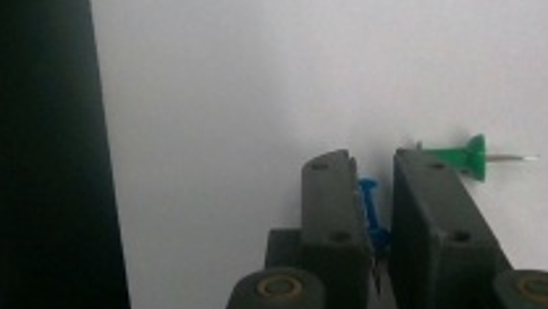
What's the distance between the green push pin at 468,158 and the surface at 284,77? Reply in plain English.
A string stretched from the green push pin at 468,158 to the surface at 284,77 would measure 41 millimetres.
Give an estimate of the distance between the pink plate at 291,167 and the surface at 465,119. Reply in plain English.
This image doesn't seem to have a pink plate in it.
How far is the surface at 389,37 from where the picture was taken? Reply in plain English.
From the lens, the surface at 389,37 is about 119 millimetres away.
Give me the direct distance from the surface at 95,27 to the surface at 297,106. Reply in plain English.
The surface at 95,27 and the surface at 297,106 are 49 millimetres apart.
